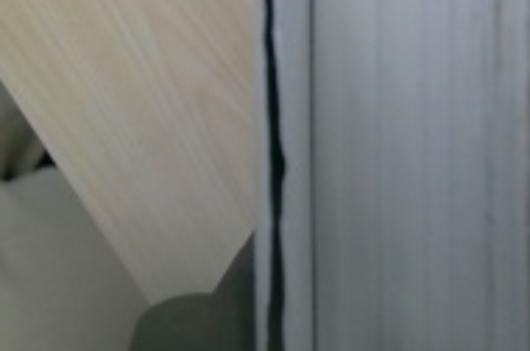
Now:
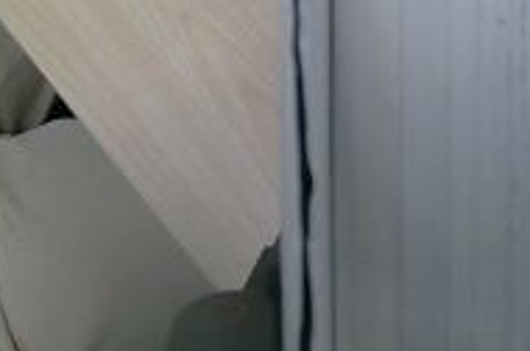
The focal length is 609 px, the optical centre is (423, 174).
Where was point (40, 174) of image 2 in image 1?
[27, 230]
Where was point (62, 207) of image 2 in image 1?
[48, 269]
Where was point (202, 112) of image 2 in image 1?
[211, 198]
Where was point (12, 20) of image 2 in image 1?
[16, 83]
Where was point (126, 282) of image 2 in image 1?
out of view
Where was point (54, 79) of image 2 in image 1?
[54, 149]
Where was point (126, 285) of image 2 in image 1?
out of view
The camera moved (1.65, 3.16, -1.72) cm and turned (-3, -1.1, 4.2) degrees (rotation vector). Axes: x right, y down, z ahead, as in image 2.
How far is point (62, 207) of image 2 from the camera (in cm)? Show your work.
In image 1: (48, 269)
Lens distortion: small
Without the rotation = (48, 269) rotated by (3, 1.1, -4.2) degrees = (73, 262)
Parallax in y = 262 - 207 = 55 px
Pixels from centre = 262 - 174 = 88 px
Depth = (focal length * move down - pixels from centre * move ahead) / parallax = (609 * 3.16 - 88 * (-1.72)) / 55 = (1924.44 - (-151.36)) / 55 = 2075.8 / 55 = 37.7 cm
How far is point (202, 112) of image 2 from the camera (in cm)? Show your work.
In image 1: (211, 198)
Lens distortion: small
Without the rotation = (211, 198) rotated by (3, 1.1, -4.2) degrees = (225, 181)
Parallax in y = 181 - 112 = 69 px
Pixels from centre = 181 - 174 = 7 px
Depth = (focal length * move down - pixels from centre * move ahead) / parallax = (609 * 3.16 - 7 * (-1.72)) / 69 = (1924.44 - (-12.04)) / 69 = 1936.48 / 69 = 28.1 cm
